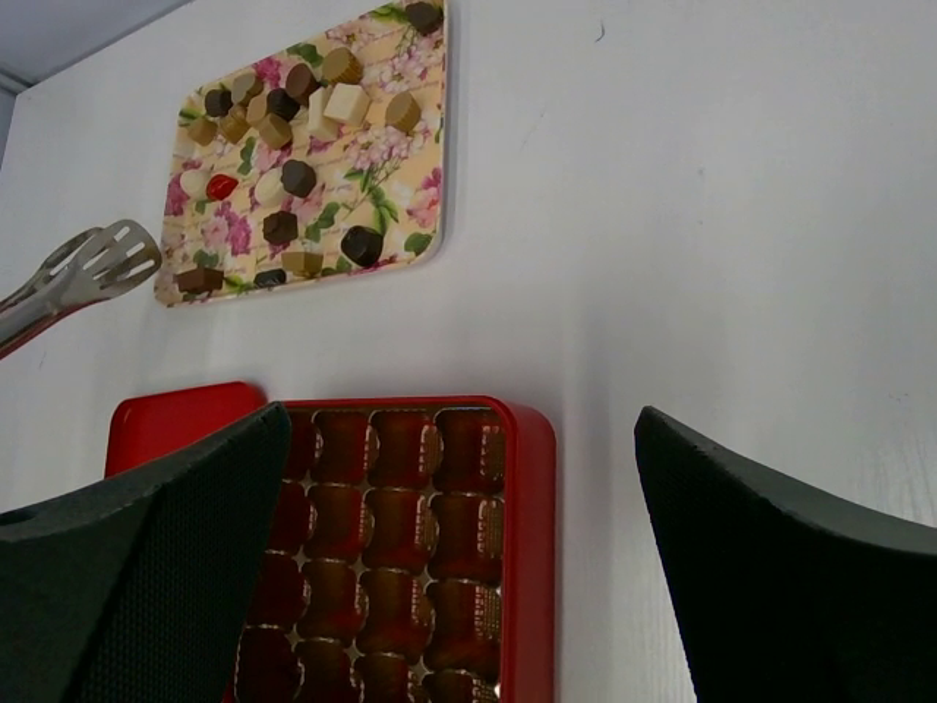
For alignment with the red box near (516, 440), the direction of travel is right.
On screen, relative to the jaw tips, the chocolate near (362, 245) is higher.
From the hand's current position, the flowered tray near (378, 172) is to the left.
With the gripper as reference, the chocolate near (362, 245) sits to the left.
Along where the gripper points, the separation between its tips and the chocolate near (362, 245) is 227 millimeters.
